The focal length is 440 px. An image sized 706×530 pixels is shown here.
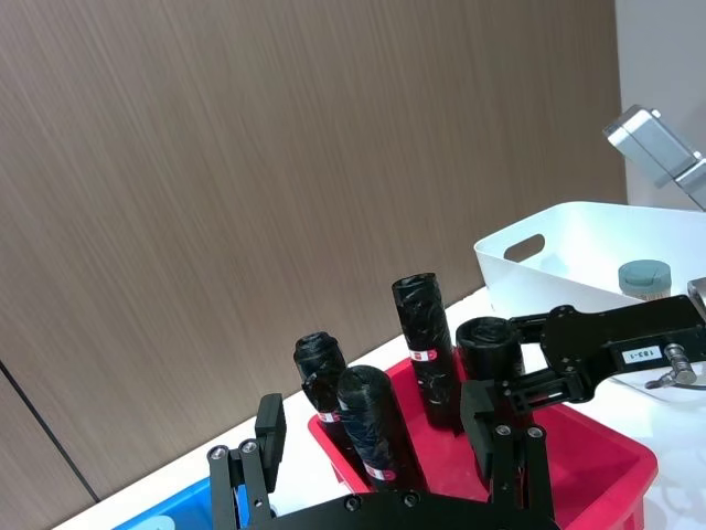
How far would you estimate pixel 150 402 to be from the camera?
1.721ft

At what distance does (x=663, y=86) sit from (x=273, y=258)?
71.5cm

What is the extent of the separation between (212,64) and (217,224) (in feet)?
0.60

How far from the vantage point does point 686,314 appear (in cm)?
27.6

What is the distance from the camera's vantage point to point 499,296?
1.916 ft

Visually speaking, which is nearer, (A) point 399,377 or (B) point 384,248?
(A) point 399,377

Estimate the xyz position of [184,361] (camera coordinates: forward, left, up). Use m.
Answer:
(0.535, 0.210, -0.127)

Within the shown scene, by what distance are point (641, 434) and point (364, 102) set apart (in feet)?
1.58

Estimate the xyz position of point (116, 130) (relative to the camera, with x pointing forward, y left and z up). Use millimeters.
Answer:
(459, 254, 137)

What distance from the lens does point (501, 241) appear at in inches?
24.40

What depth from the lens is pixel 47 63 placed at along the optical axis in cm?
42.3

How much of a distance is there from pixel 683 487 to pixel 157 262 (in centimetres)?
54.1

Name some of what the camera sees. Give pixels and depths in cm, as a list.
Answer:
- black roll [374, 428]: 30.2 cm

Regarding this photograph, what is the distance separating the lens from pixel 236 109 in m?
0.51

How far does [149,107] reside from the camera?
468 millimetres

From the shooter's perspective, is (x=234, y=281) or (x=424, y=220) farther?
(x=424, y=220)

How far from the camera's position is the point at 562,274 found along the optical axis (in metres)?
0.67

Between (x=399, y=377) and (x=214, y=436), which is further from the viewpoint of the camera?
(x=214, y=436)
